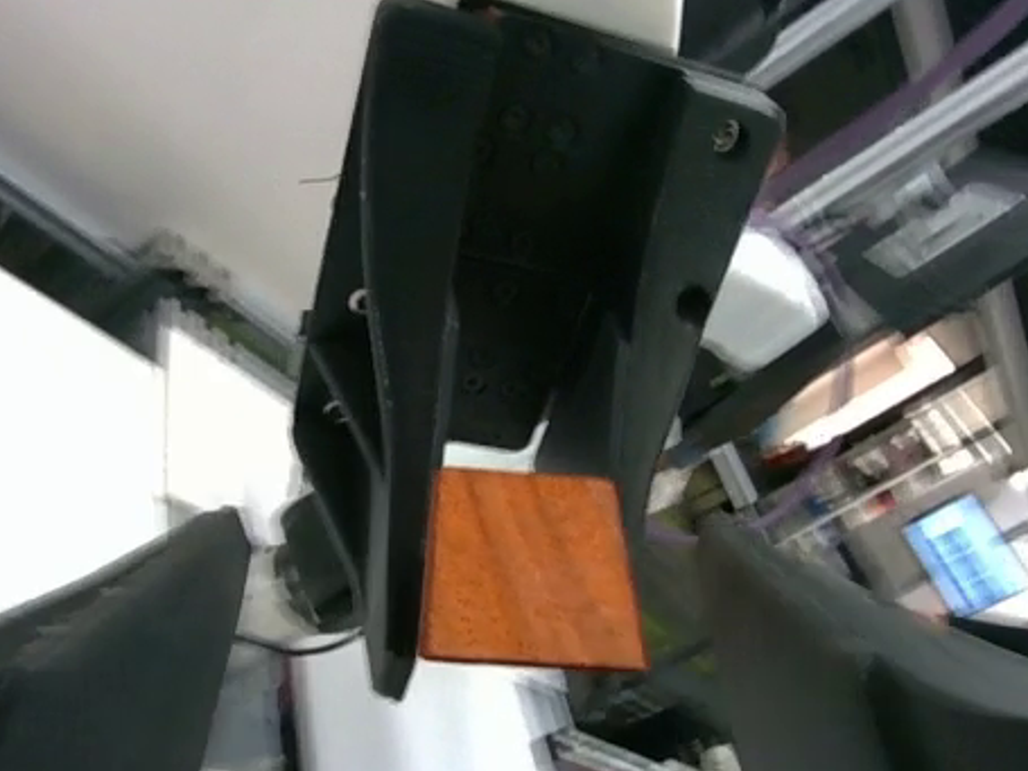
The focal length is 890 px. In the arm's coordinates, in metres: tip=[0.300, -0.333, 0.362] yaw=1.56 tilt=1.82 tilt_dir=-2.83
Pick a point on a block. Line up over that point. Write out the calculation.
Block: pixel (532, 566)
Going straight down, the gripper lands at: (407, 570)
Offset right in the image ~ 0.002 m
Offset up in the image ~ -0.020 m
Image right, in the arm's axes = (cos(yaw), sin(yaw)) = (cos(1.56), sin(1.56)) = (0.011, 1.000)
Image up, in the arm's axes = (-sin(yaw), cos(yaw)) = (-1.000, 0.011)
Move = offset right * image right + offset up * image up = 0.002 * (0.011, 1.000) + (-0.020) * (-1.000, 0.011) = (0.020, 0.002) m
New position = tip + move = (0.300, -0.333) + (0.020, 0.002) = (0.320, -0.331) m
Length of the move = sqrt(0.020**2 + 0.002**2) = 0.02010 m
Lined up before moving (within 0.02 m)? 0.02010 >= 0.02, so no
